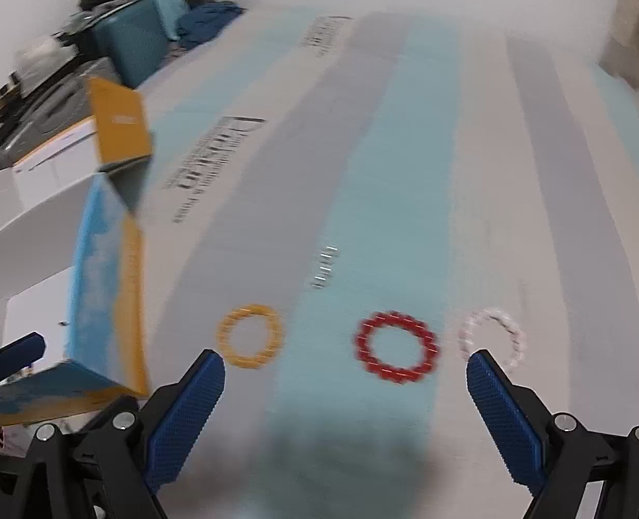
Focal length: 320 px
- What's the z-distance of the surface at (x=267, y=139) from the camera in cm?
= 50.0
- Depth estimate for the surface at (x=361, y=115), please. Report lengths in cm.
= 52.2
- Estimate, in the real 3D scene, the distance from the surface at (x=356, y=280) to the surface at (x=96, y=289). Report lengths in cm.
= 26.4
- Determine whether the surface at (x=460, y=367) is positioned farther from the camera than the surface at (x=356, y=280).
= no
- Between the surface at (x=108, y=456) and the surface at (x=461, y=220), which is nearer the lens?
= surface at (x=108, y=456)
